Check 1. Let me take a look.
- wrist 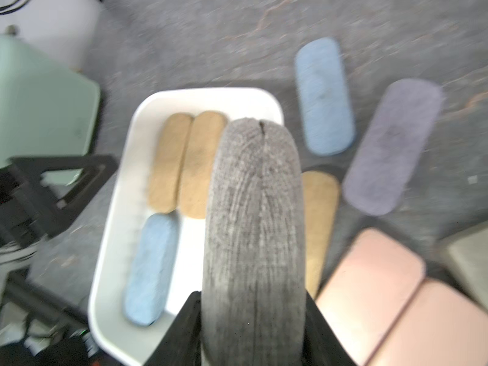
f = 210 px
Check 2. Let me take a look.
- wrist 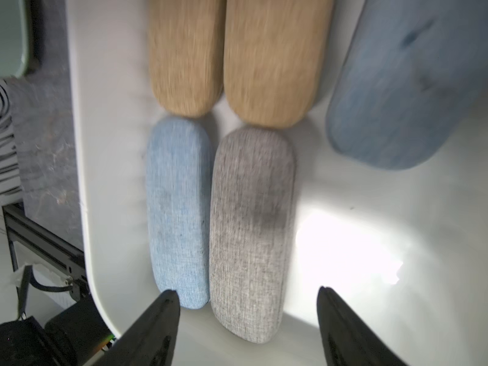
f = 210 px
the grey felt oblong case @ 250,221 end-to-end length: 15.8 cm.
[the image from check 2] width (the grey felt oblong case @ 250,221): 6.3 cm.
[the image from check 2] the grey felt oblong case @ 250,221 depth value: 14.3 cm.
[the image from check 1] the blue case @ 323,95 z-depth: 27.4 cm.
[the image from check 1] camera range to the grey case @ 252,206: 6.9 cm.
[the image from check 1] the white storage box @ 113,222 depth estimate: 32.0 cm.
